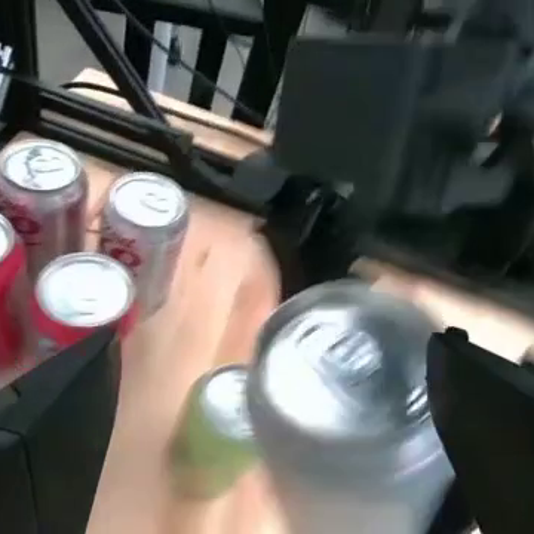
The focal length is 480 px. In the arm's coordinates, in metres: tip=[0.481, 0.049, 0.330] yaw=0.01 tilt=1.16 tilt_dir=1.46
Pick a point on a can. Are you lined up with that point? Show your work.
Can: at (349, 387)
Going straight down, the gripper lands: below the image
Error right in the image ≈ 0.028 m
Error up in the image ≈ 0.007 m
Image right, in the arm's axes = (cos(yaw), sin(yaw)) = (cos(0.01), sin(0.01)) = (1.000, 0.010)
Image up, in the arm's axes = (-sin(yaw), cos(yaw)) = (-0.010, 1.000)
Move = error right × image right + error up × image up = 0.028 × (1.000, 0.010) + 0.007 × (-0.010, 1.000) = (0.028, 0.007) m
Goal = tip + move = (0.481, 0.049) + (0.028, 0.007) = (0.509, 0.056) m
Distance to move = √(0.028² + 0.007²) = 0.029 m
Lined up (within 0.02 m)? 0.029 ≥ 0.02, so no
